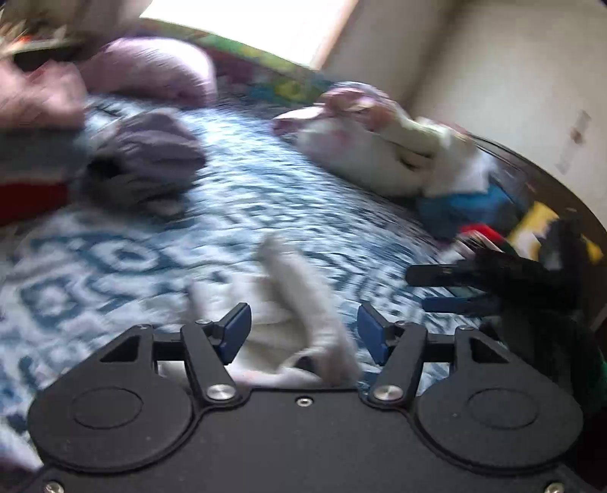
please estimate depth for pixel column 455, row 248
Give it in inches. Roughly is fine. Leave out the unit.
29
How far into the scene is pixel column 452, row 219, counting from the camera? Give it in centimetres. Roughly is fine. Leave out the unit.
103
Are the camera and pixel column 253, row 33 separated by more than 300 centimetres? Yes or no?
No.
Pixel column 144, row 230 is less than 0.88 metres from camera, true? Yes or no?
Yes.
